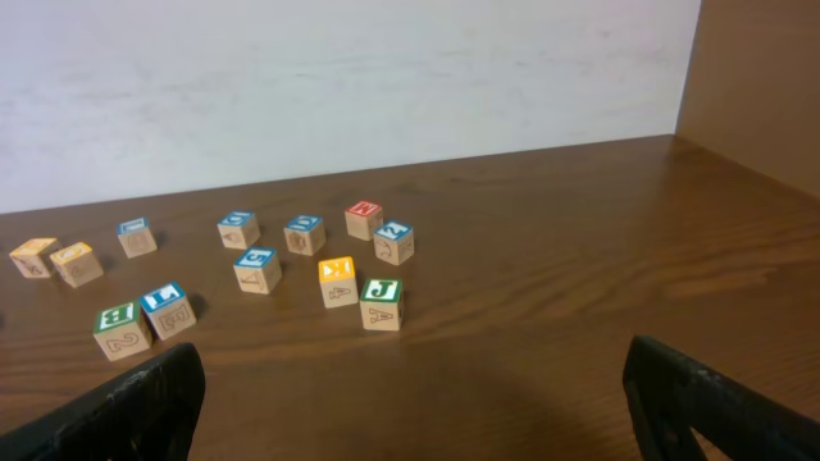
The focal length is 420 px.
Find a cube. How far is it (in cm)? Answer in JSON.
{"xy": [123, 337], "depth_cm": 31.9}
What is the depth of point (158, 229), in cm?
50.8
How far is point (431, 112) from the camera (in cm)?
59.5
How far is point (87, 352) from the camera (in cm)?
33.7
